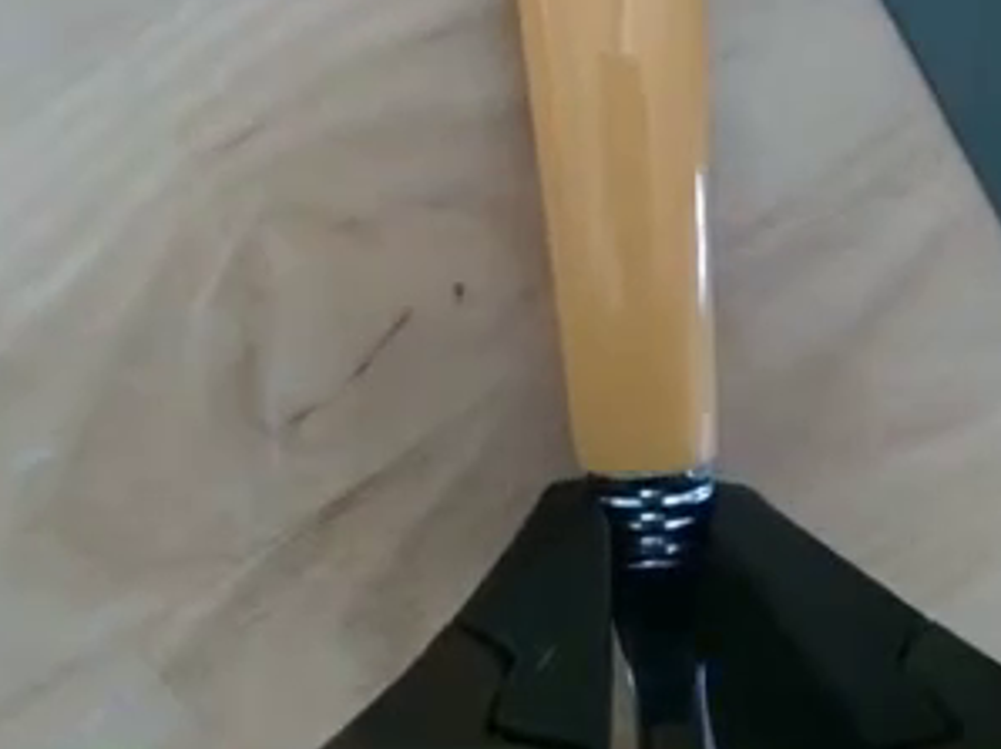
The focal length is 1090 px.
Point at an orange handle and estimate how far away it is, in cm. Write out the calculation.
Pixel: (596, 55)
Edges: (530, 100), (708, 92)
Span in pixels = sqrt((708 - 530)^2 + (100 - 92)^2) = 178 px
True span: about 1.6 cm
Depth = focal length * true span / span in pixels = 1090 * 1.6 / 178 = 9.8 cm
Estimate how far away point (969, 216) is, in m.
0.109
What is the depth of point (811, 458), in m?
0.113
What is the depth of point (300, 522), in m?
0.109
